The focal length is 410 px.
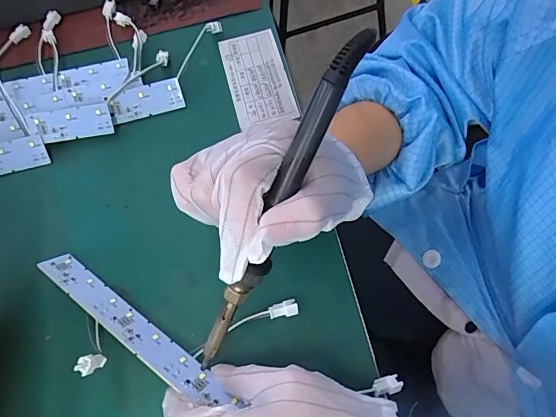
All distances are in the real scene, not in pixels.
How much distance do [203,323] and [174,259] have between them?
5.3cm

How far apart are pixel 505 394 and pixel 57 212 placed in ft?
1.392

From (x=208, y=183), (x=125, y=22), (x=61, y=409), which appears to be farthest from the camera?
(x=125, y=22)

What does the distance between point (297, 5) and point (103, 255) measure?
126.1 cm

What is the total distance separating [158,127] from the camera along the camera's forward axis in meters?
0.353

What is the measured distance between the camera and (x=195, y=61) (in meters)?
0.360

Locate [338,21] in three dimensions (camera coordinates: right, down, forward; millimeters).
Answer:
(177, -545, 1210)

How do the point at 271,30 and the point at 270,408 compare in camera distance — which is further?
the point at 271,30

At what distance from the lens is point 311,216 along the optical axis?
0.665 feet

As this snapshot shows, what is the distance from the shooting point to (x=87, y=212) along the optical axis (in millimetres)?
325

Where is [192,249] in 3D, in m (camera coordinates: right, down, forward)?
(-0.064, 0.031, 0.311)

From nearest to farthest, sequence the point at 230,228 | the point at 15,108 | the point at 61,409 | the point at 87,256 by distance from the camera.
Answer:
the point at 230,228 → the point at 61,409 → the point at 87,256 → the point at 15,108

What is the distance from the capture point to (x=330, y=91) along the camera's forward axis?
19.4 centimetres

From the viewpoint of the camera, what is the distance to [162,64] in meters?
0.355

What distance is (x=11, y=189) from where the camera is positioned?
334 millimetres

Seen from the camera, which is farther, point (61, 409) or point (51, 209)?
point (51, 209)

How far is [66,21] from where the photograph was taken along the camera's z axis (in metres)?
0.398

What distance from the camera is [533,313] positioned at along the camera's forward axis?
0.307 metres

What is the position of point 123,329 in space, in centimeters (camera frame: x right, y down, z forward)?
(-9.9, 7.8, 26.5)

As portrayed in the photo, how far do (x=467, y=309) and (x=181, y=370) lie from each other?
28.9 centimetres

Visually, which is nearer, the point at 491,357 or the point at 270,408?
the point at 270,408

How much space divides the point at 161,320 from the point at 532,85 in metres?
0.298

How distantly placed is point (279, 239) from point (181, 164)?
0.086 m
